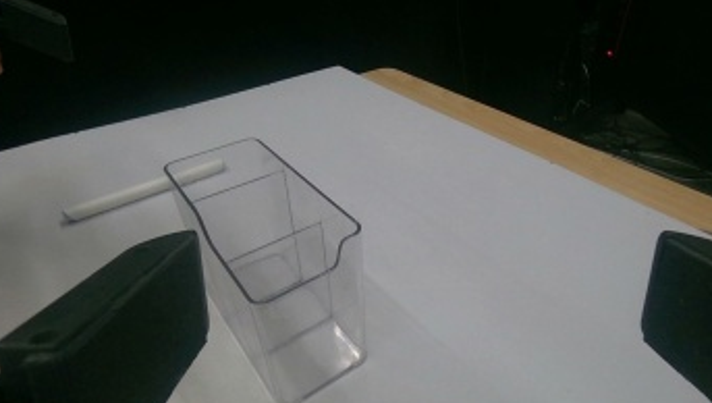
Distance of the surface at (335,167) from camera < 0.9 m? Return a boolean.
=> True
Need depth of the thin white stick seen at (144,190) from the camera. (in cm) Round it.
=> Around 43 cm.
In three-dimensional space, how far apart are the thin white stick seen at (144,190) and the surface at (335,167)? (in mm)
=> Roughly 184 mm in a straight line.
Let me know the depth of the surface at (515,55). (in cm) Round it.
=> Somewhere near 160 cm.
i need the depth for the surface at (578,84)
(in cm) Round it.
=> I'd estimate 193 cm.
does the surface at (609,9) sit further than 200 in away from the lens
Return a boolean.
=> False
